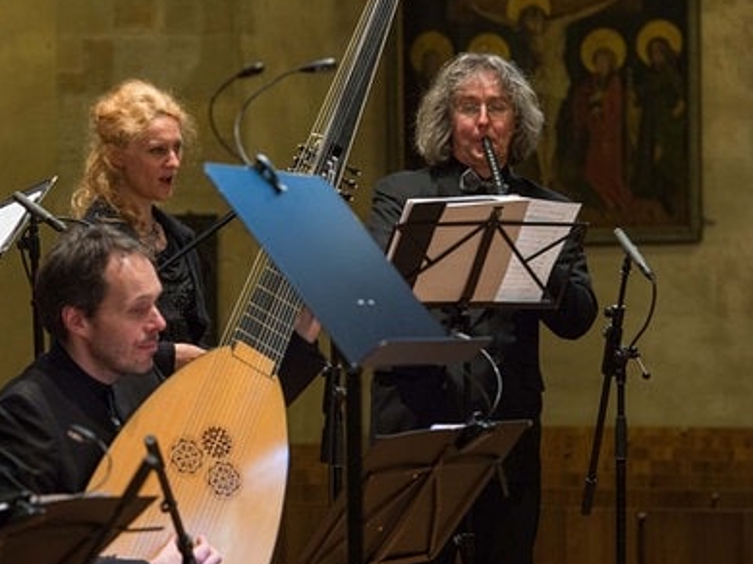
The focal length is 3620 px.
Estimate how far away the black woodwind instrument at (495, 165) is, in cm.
1072.7
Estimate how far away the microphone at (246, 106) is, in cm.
748.0
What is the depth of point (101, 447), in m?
6.62
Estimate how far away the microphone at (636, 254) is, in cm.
1160.5
